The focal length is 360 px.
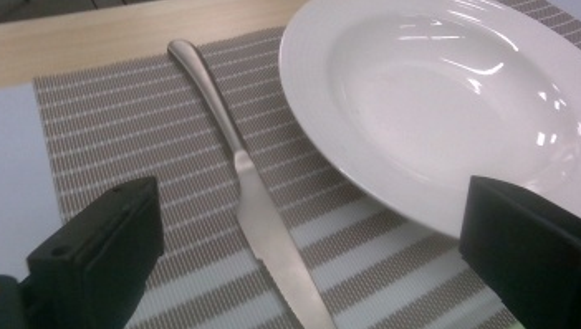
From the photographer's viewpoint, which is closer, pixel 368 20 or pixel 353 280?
pixel 353 280

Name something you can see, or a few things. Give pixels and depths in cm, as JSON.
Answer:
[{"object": "plate", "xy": [437, 96], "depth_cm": 24.8}, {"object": "knife", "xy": [257, 212], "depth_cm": 18.2}]

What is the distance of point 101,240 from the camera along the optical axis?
0.063m

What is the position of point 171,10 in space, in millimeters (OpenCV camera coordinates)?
(-101, -131, 303)

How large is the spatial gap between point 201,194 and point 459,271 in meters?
0.136

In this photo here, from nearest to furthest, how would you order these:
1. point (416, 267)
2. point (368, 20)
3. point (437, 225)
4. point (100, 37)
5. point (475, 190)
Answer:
point (475, 190) < point (437, 225) < point (416, 267) < point (368, 20) < point (100, 37)

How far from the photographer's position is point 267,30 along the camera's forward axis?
268 millimetres

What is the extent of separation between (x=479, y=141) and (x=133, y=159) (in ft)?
0.676

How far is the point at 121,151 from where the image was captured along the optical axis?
0.631ft

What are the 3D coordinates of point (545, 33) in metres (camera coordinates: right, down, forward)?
(0.178, -0.091, 0.258)

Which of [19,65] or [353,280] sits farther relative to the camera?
[19,65]

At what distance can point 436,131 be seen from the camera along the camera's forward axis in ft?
0.755

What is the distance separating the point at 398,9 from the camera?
26.2 cm

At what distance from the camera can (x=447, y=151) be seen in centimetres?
22.1

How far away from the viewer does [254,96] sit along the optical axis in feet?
0.757

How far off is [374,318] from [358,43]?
6.80 inches

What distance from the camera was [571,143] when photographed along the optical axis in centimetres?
21.4

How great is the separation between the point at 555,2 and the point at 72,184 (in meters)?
0.450
